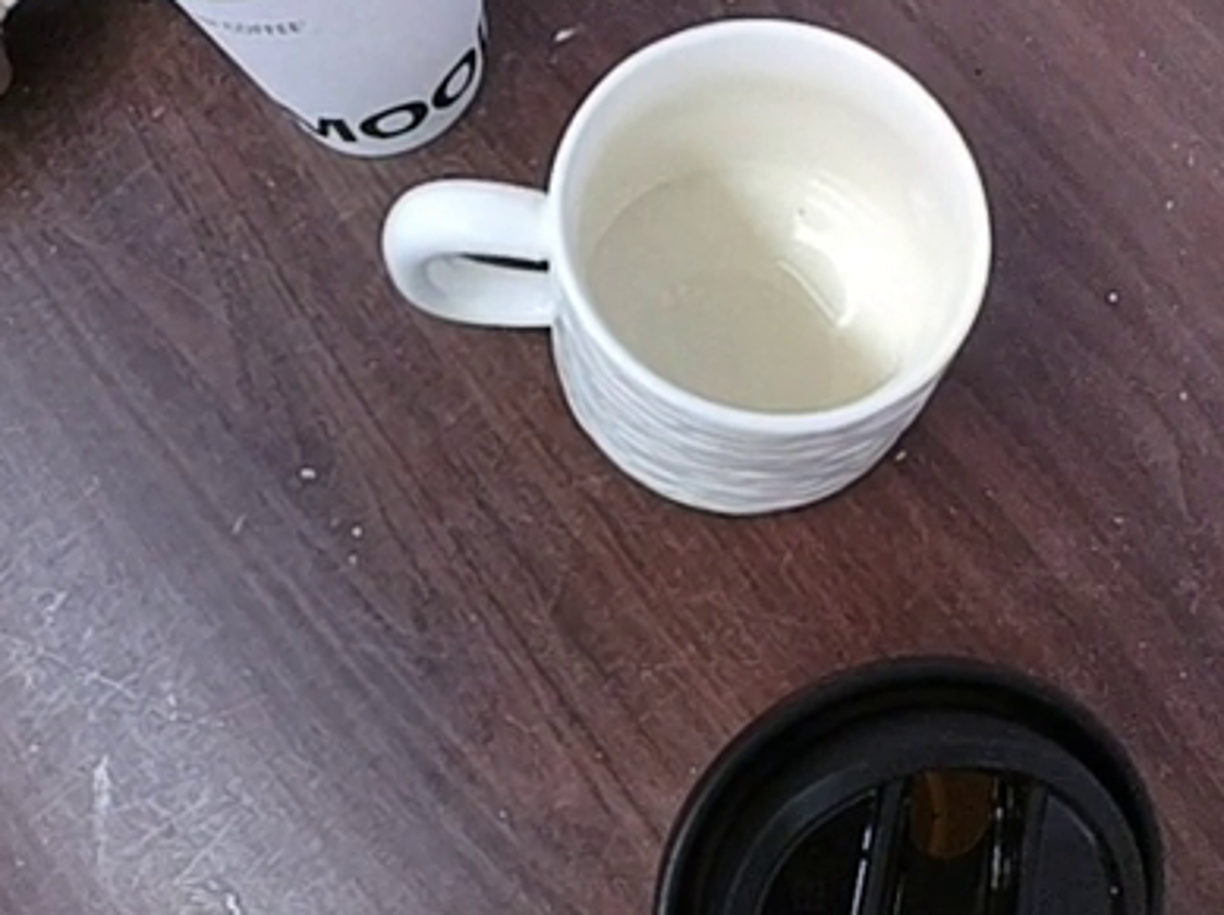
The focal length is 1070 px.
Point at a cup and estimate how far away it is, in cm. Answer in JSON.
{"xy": [750, 256], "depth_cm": 28.4}
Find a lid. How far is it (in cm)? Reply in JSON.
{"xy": [926, 812], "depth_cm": 15.0}
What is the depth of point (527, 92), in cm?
30.4
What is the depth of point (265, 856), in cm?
27.5
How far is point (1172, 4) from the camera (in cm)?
29.4
